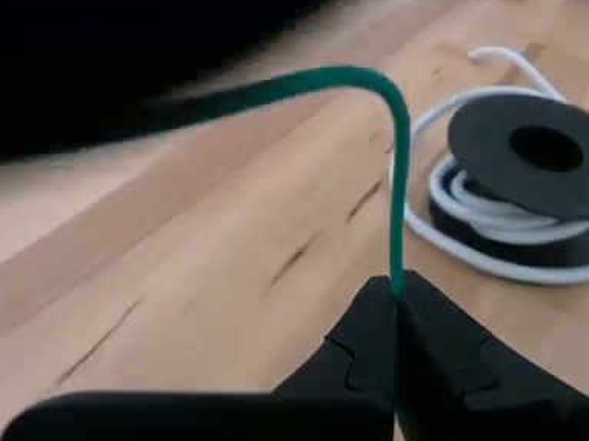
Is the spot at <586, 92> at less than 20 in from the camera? yes
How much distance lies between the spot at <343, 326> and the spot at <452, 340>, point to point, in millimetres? 17 mm
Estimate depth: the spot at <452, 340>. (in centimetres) 7.2 cm
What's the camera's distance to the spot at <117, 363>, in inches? 5.5 in
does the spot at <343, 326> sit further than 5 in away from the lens no
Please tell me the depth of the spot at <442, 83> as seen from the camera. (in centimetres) 25.0 cm
